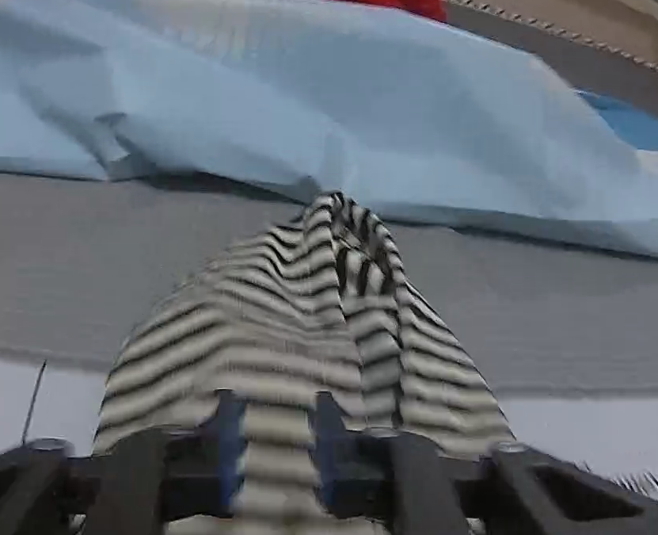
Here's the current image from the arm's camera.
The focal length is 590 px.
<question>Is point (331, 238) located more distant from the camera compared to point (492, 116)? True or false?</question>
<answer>False.</answer>
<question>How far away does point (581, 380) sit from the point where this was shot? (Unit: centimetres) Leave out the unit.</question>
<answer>38.2</answer>
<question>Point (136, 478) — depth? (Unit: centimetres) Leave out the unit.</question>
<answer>8.2</answer>
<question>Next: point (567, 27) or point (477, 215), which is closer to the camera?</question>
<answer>point (477, 215)</answer>
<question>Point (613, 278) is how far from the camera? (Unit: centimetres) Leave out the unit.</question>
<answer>47.8</answer>
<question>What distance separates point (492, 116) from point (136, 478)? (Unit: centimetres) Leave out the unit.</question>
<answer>43.3</answer>
